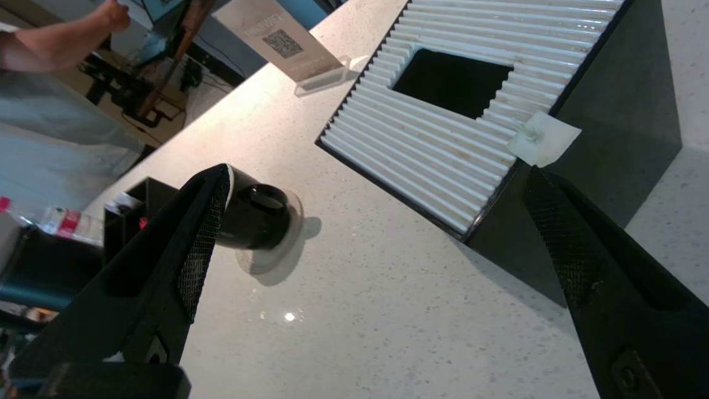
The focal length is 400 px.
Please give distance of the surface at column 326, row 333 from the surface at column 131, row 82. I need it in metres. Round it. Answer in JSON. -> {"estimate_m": 1.34}
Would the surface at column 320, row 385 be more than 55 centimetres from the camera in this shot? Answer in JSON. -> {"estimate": false}
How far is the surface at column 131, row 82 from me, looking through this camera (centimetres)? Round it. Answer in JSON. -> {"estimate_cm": 137}
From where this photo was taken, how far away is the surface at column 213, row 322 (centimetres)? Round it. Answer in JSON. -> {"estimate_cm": 52}
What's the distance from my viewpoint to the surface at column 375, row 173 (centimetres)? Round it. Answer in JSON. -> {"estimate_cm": 21}
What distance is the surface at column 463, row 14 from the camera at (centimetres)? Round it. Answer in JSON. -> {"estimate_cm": 22}
